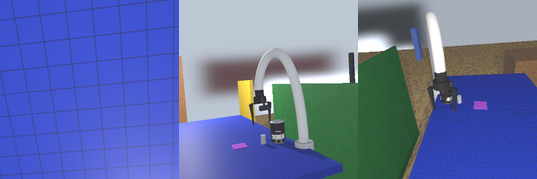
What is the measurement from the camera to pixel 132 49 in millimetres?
156

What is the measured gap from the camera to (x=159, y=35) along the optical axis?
0.154 meters

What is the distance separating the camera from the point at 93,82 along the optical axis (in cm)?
16.3

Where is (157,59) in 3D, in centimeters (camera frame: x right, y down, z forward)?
(4.8, -2.1, 15.9)

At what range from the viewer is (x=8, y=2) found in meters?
0.144

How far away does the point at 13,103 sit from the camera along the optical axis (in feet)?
0.543

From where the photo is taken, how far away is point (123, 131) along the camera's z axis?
0.175 metres

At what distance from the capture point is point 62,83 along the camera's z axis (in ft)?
0.532

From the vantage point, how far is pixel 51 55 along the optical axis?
0.511 feet

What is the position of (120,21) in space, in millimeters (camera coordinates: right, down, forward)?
(21, -46, 151)

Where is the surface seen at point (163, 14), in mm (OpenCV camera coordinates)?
(49, -50, 150)

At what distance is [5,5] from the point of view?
0.476 ft
